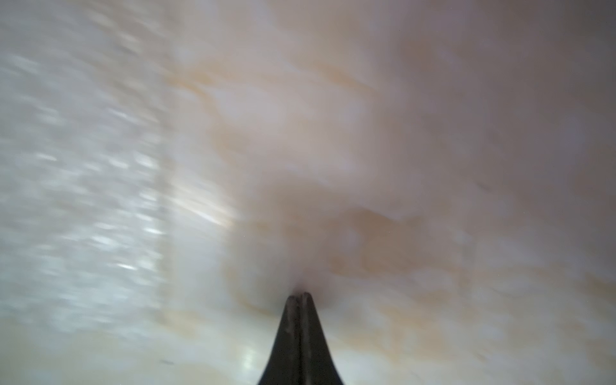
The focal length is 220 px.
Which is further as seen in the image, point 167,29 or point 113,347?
point 113,347

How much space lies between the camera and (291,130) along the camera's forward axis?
78 millimetres

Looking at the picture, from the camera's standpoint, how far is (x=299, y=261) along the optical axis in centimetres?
9.0

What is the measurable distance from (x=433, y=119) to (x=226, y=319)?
11.4cm

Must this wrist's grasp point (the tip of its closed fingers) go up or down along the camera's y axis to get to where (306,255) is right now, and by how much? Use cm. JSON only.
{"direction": "up", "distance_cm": 2.4}

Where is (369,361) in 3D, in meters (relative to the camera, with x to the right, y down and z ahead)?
(0.032, 0.077, 0.102)

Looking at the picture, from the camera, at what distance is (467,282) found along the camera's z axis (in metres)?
0.094

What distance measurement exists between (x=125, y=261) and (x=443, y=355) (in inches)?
5.78

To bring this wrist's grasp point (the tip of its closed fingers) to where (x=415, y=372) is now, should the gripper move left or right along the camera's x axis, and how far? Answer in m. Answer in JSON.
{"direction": "right", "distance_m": 0.054}

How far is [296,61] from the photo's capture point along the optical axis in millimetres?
73

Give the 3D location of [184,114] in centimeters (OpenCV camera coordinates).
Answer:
(-4.1, -2.4, 7.6)

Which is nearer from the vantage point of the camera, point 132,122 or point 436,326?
point 132,122

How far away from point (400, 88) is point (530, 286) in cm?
10.1

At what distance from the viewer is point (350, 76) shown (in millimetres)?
75

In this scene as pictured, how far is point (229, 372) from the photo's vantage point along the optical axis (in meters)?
0.102

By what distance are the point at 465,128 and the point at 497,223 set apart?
4.0 cm

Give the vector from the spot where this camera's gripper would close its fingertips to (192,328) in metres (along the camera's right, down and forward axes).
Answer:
(-0.049, 0.008, 0.001)

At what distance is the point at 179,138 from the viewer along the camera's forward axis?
0.078m

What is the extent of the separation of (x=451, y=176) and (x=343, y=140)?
45mm

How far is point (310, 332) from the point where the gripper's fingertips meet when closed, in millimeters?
25

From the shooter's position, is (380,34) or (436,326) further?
(436,326)

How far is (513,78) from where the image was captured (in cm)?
7.6

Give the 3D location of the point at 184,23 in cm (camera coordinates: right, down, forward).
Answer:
(-3.8, -5.0, 7.0)

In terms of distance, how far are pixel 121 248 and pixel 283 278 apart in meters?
0.066

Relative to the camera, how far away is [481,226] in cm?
8.8
